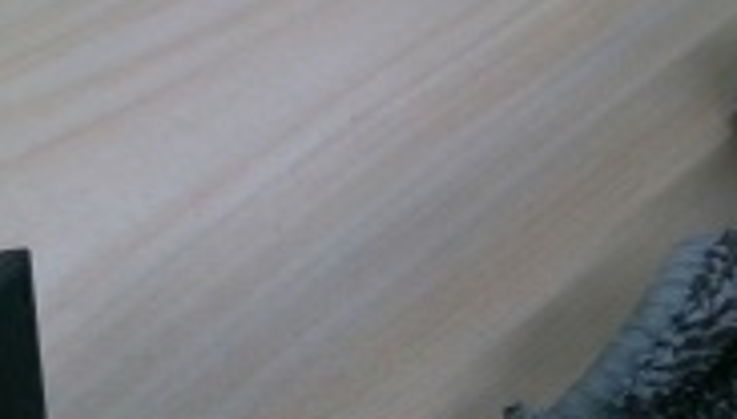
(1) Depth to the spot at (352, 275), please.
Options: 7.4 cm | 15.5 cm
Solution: 15.5 cm
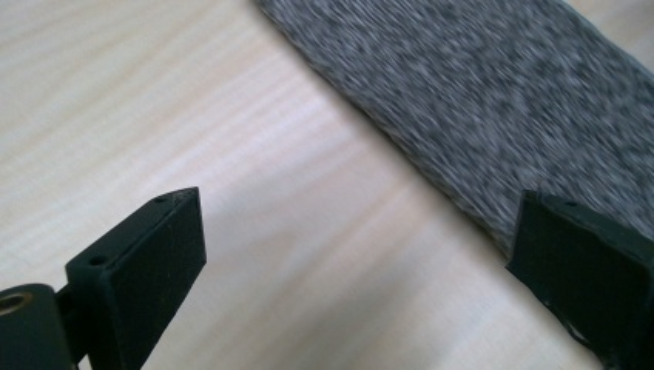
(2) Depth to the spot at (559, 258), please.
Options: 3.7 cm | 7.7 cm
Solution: 7.7 cm
